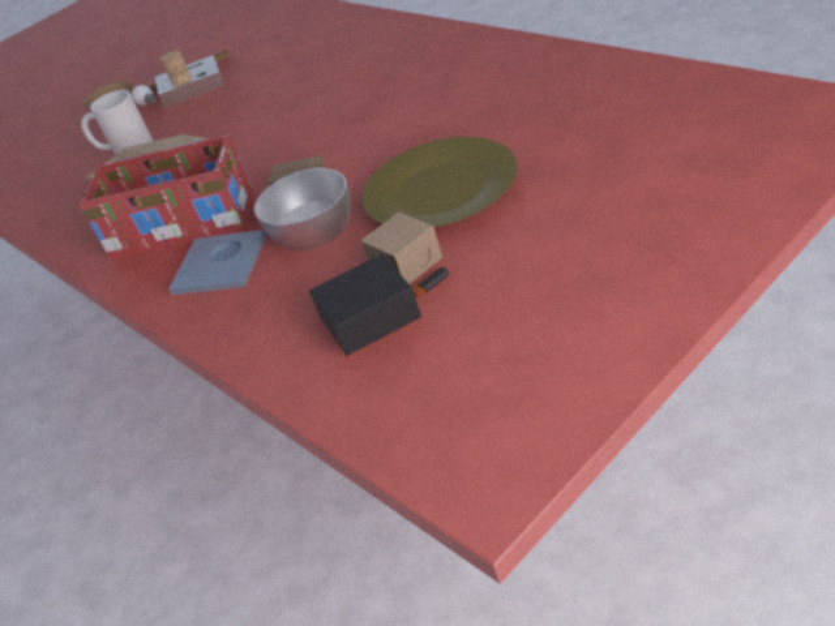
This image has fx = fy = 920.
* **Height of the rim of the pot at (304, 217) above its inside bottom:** 1.8 inches
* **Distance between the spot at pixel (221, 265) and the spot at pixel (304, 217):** 5.3 inches
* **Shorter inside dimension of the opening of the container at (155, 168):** 3.6 inches
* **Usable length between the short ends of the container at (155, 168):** 7.6 inches
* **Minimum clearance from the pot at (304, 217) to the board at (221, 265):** 0.4 inches
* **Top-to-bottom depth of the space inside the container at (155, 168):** 3.6 inches
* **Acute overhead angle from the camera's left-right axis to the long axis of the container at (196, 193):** 0 degrees
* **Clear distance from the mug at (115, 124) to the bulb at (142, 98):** 5.0 inches
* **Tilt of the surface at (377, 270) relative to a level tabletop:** 0 degrees
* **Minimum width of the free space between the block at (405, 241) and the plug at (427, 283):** 0.7 inches
